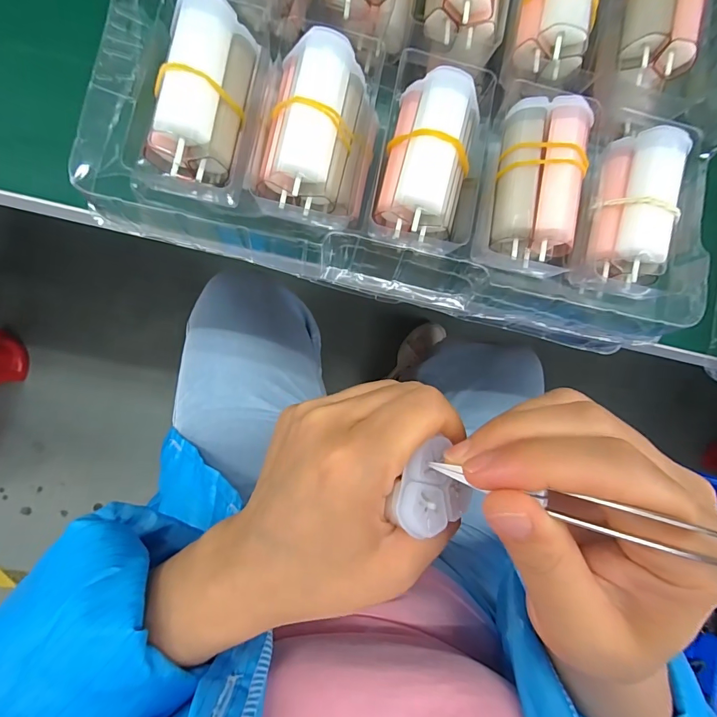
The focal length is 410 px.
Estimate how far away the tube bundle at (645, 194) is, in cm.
19.1
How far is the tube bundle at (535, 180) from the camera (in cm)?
18.3
